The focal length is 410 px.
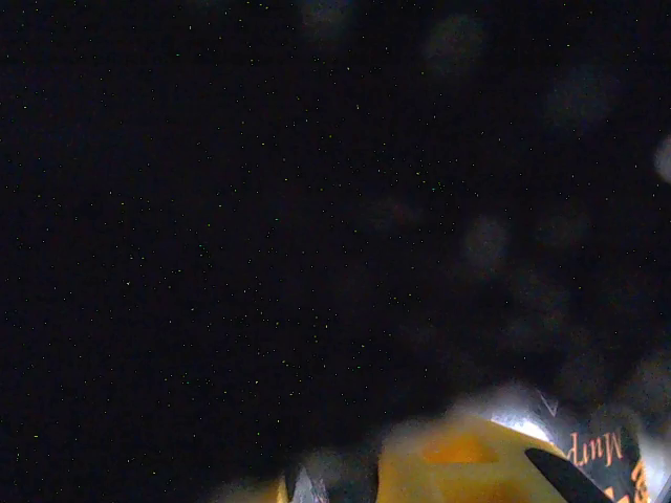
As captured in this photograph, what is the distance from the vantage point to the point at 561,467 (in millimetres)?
59

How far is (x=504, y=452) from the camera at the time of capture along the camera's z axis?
0.063 m

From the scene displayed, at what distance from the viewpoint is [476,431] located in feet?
0.229

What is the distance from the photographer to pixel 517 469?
0.193 feet
